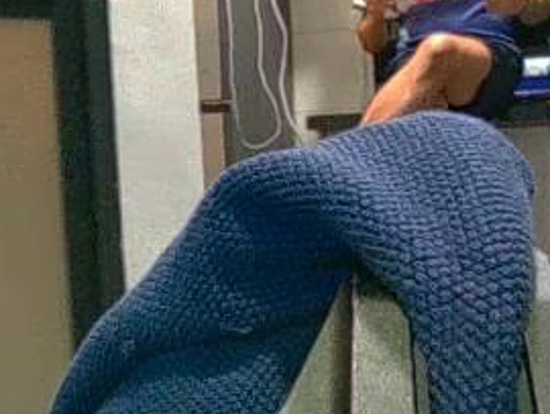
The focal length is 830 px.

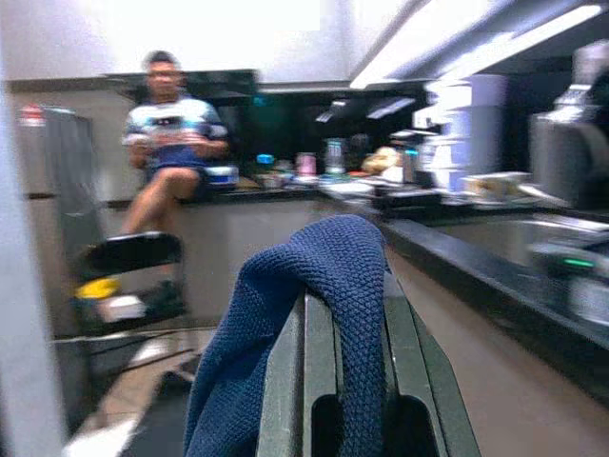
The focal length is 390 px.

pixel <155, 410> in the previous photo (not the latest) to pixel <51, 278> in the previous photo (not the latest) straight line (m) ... 0.948
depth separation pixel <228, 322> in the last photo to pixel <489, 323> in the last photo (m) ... 0.357
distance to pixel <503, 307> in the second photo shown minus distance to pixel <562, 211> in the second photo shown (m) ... -0.478
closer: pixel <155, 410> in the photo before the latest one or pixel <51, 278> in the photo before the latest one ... pixel <155, 410> in the photo before the latest one
